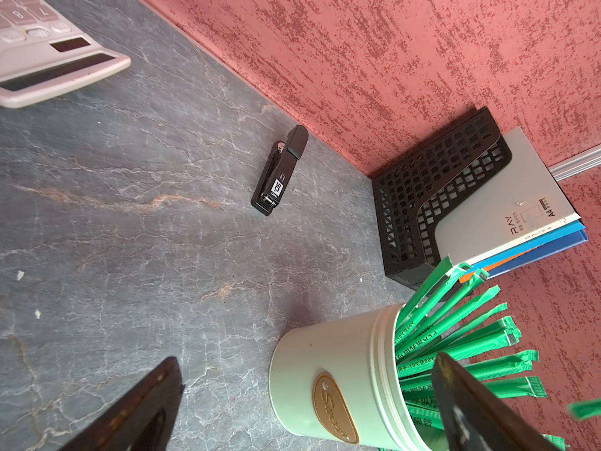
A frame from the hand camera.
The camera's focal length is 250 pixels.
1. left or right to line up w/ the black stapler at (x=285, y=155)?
left
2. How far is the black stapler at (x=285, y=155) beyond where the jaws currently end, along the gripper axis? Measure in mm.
313
